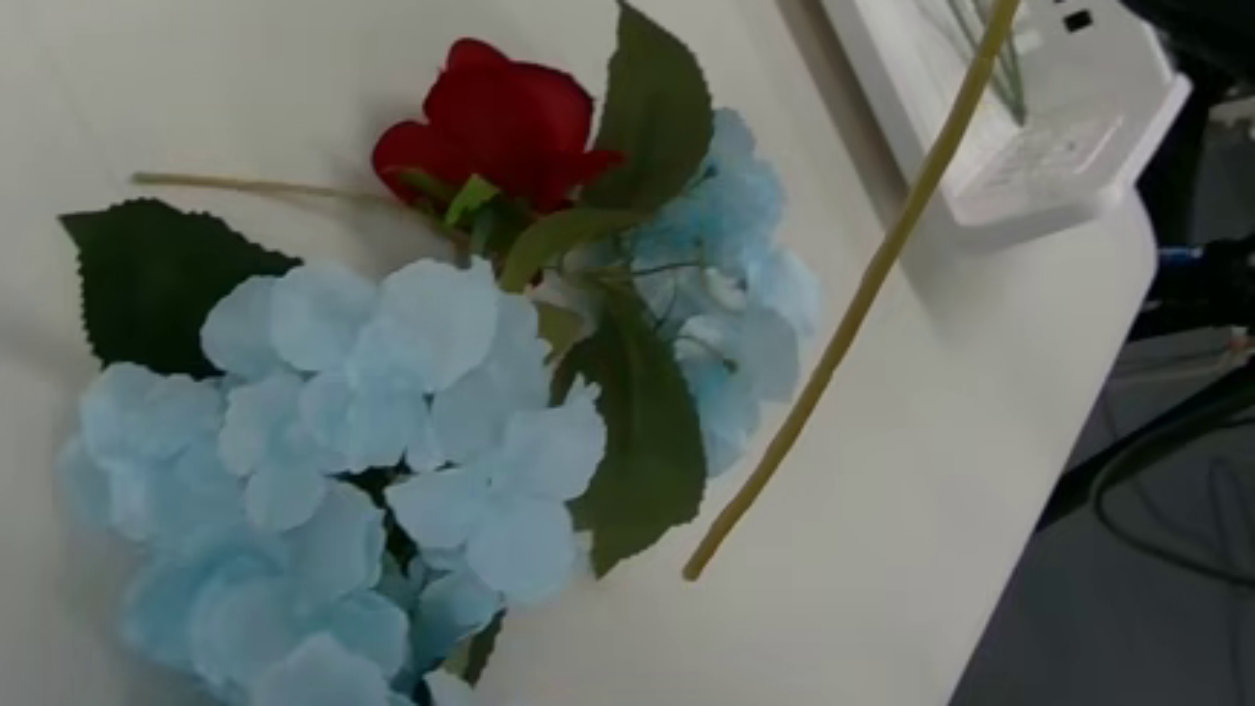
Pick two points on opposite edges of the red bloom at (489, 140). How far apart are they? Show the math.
Physical size ≈ 6.5 cm
Edge pixels: (430, 93), (566, 202)
Size in the image = √((566 − 430)² + (202 − 93)²) = 174 px
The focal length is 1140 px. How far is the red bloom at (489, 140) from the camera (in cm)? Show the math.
Distance from the camera = focal length × physical size ÷ size in the image = 1140 × 6.5 ÷ 174 = 42.6 cm
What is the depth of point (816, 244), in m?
0.645
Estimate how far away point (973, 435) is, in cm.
70.7
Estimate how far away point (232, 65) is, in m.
0.414
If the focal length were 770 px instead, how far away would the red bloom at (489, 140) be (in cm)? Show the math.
Distance from the camera = focal length × physical size ÷ size in the image = 770 × 6.5 ÷ 174 = 28.8 cm
